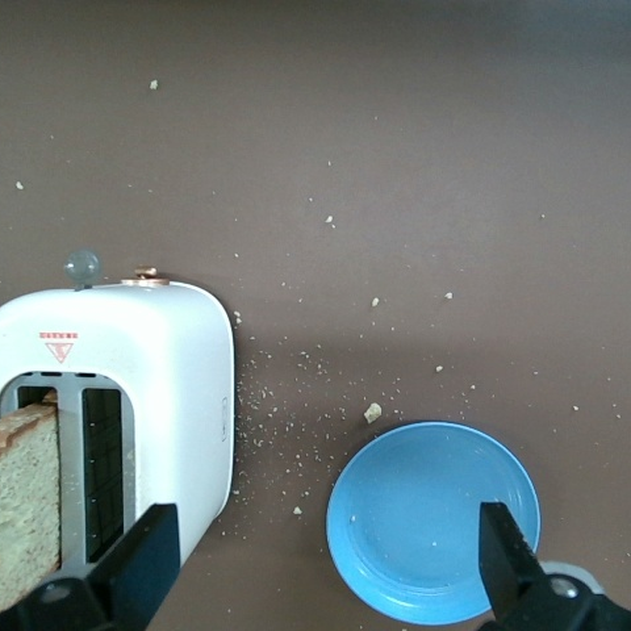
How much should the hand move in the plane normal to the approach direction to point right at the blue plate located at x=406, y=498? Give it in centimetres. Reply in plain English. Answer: Aligning the claw with the blue plate located at x=406, y=498 in the tool frame takes 5.1 centimetres to the right and 13.5 centimetres down.
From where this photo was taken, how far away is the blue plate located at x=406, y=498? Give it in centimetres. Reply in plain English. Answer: Its depth is about 48.4 centimetres.
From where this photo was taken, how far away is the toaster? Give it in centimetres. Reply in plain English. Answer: Its depth is about 31.7 centimetres.
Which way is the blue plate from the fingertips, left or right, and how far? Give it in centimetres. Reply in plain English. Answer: 5.1 centimetres to the right to line up with the blue plate.
